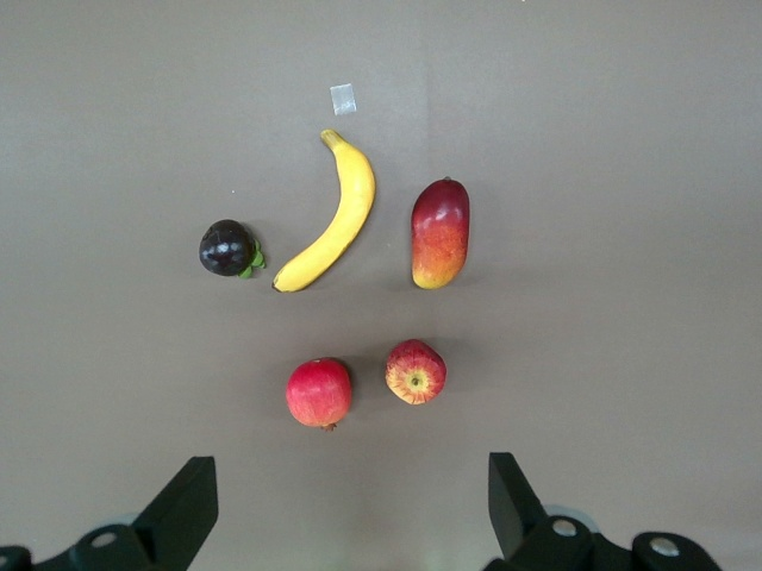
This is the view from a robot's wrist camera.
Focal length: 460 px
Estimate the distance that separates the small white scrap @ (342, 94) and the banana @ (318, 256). ~7.0 inches
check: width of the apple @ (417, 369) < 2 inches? no
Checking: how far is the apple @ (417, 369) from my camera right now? Around 20.2 inches.
